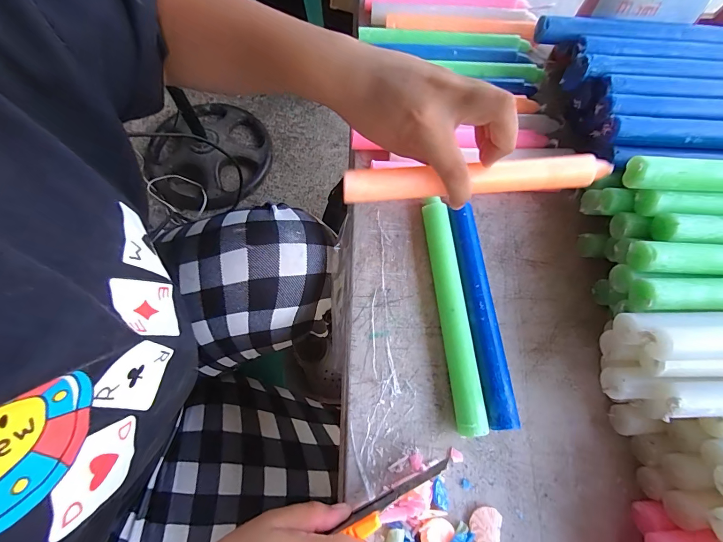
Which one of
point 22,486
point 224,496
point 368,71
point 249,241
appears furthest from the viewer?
point 224,496

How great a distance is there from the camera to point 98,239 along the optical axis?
22.4cm

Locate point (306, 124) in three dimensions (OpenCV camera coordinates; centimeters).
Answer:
(-20.2, -53.6, 125.3)

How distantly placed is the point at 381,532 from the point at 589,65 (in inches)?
16.78

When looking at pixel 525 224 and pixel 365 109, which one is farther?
pixel 525 224

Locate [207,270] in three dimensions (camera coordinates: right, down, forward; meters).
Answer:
(-0.147, 0.000, 0.328)

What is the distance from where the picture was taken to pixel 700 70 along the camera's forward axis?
318 millimetres

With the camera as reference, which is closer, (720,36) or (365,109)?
(365,109)

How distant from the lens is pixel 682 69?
31.6 cm

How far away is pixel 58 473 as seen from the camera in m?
0.195

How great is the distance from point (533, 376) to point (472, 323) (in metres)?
0.070

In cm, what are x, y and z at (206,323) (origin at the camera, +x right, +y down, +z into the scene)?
(-16.0, 5.4, 35.5)

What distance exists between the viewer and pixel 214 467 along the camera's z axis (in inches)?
16.10

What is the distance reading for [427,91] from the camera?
0.221 m

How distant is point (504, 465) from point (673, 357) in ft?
0.458

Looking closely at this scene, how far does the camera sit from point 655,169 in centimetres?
24.8

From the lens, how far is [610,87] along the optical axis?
30.5 centimetres

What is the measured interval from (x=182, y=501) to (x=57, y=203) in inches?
14.17

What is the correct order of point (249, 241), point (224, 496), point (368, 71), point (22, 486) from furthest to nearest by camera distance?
point (224, 496) → point (249, 241) → point (368, 71) → point (22, 486)

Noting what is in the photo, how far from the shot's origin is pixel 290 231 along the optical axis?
331mm

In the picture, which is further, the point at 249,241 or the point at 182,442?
the point at 182,442

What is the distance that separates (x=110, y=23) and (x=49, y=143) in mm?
103

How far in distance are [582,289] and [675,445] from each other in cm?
13.3
